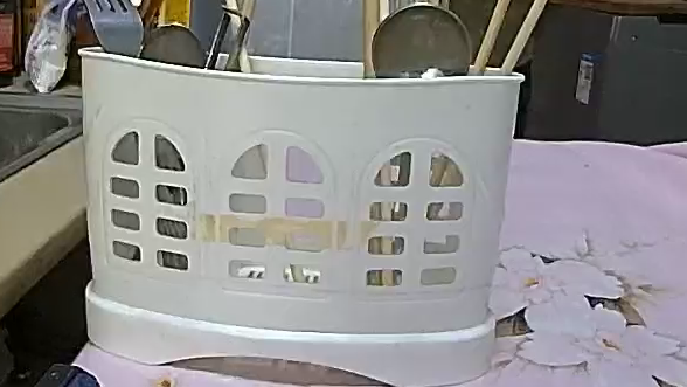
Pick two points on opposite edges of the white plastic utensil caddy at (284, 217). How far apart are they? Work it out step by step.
Physical size ~ 17.4 cm
Edge pixels: (87, 203), (499, 234)
Size in the image = sqrt((499 - 87)**2 + (234 - 203)**2) = 413 px
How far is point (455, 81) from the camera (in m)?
0.27
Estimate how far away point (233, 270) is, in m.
0.28
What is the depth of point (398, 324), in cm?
28.7
